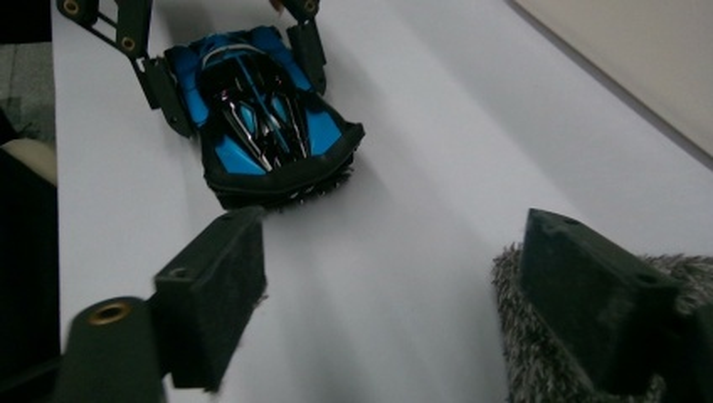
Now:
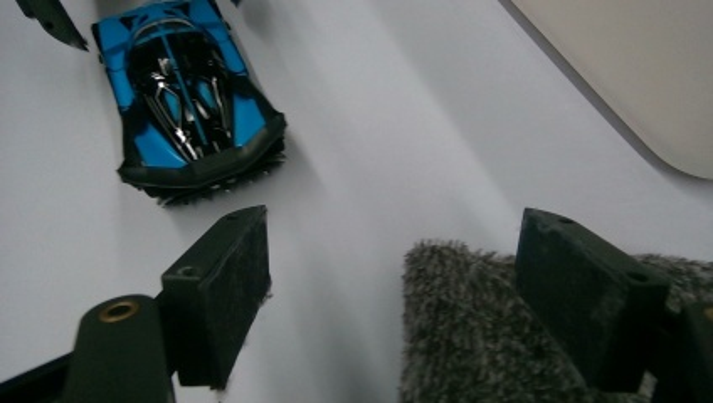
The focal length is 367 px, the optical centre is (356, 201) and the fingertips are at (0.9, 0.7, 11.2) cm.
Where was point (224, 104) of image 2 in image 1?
[297, 118]
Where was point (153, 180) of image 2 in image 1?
[238, 185]
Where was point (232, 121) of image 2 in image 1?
[307, 134]
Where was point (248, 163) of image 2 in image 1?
[329, 171]
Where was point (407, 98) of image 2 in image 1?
[465, 115]
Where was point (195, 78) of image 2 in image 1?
[269, 93]
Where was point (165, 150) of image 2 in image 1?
[245, 159]
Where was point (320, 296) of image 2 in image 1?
[394, 302]
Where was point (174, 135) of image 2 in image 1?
[251, 146]
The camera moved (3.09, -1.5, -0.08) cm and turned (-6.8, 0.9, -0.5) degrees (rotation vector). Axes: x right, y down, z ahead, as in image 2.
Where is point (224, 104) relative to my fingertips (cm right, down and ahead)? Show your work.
Match in image 1: (297, 118)
Lens distortion: small
With the camera's turn undone = (297, 118) rotated by (6.8, -0.9, 0.5) degrees = (290, 70)
Disparity in x = 290 - 224 = 66 px
Pixels from centre = 290 - 356 = -66 px
Depth = (focal length × move right - pixels from centre × move ahead) / disparity = (367 × 3.09 - (-66) × (-0.08)) / 66 = (1134.03 - 5.28) / 66 = 1128.75 / 66 = 17.1 cm
Right of the camera = (x - centre x) × depth / focal length = (224 - 356) × 17.1 / 367 = -6.2 cm
Down from the camera = (y - centre y) × depth / focal length = (104 - 201) × 17.1 / 367 = -4.5 cm
From the fingertips = (right, down, depth) - fingertips = (-6.2, -4.5, 17.1) - (0.9, 0.7, 11.2) = (-7.1, -5.2, 5.9) cm
Would closing now pinch that exact spot? no
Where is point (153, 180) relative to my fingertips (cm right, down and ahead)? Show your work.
Match in image 1: (238, 185)
Lens distortion: small
With the camera's turn undone = (238, 185) rotated by (6.8, -0.9, 0.5) degrees = (230, 140)
Disparity in x = 230 - 153 = 77 px
Pixels from centre = 230 - 356 = -126 px
Depth = (focal length × move right - pixels from centre × move ahead) / disparity = (367 × 3.09 - (-126) × (-0.08)) / 77 = (1134.03 - 10.08) / 77 = 1123.95 / 77 = 14.6 cm
Right of the camera = (x - centre x) × depth / focal length = (153 - 356) × 14.6 / 367 = -8.1 cm
Down from the camera = (y - centre y) × depth / focal length = (180 - 201) × 14.6 / 367 = -0.8 cm
From the fingertips = (right, down, depth) - fingertips = (-8.1, -0.8, 14.6) - (0.9, 0.7, 11.2) = (-9.0, -1.5, 3.4) cm
Would closing now pinch that exact spot? no
